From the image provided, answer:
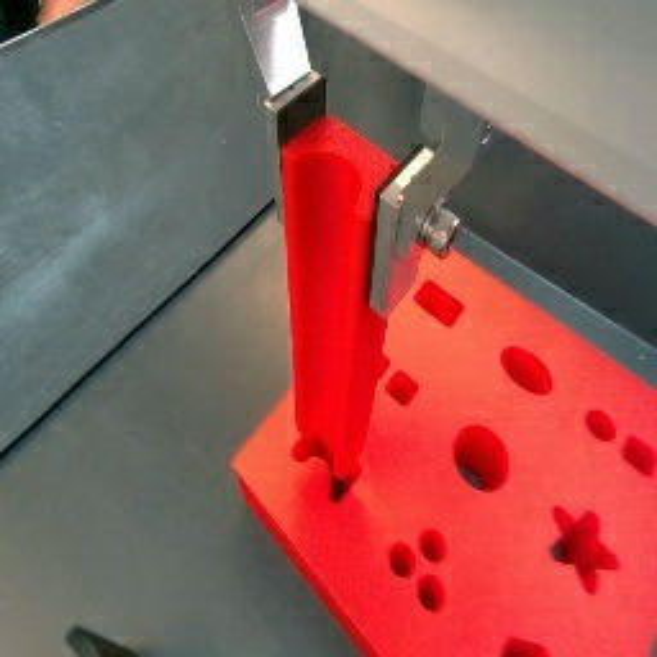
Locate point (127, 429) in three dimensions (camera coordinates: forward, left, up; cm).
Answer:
(32.5, 15.8, -6.2)

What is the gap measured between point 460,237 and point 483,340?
14.3 centimetres

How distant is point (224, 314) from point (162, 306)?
0.06 m

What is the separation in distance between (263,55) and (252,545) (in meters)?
0.24

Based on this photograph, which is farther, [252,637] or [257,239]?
[257,239]

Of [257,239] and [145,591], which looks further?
[257,239]

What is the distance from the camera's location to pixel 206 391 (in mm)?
340

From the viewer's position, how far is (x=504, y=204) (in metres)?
0.39

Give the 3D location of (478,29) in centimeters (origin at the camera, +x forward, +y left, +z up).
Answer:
(7.1, -2.8, 4.0)

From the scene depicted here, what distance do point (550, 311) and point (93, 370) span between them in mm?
417

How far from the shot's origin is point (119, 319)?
0.36 metres

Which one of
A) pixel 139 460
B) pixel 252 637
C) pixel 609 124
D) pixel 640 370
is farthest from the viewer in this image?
pixel 640 370

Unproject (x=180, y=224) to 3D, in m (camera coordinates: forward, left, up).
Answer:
(0.394, 0.138, 0.077)

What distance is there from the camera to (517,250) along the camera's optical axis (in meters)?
0.40

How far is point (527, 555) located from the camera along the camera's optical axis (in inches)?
9.01

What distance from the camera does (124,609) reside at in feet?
0.87

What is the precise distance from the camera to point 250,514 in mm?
292

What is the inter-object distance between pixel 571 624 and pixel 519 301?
0.564ft

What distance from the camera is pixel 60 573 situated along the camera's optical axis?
27.5 cm

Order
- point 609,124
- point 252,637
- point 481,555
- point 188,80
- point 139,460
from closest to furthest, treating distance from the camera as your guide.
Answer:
point 609,124, point 481,555, point 252,637, point 139,460, point 188,80

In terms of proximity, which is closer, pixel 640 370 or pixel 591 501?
pixel 591 501

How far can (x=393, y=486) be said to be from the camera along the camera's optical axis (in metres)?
0.25

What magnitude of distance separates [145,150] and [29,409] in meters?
0.20
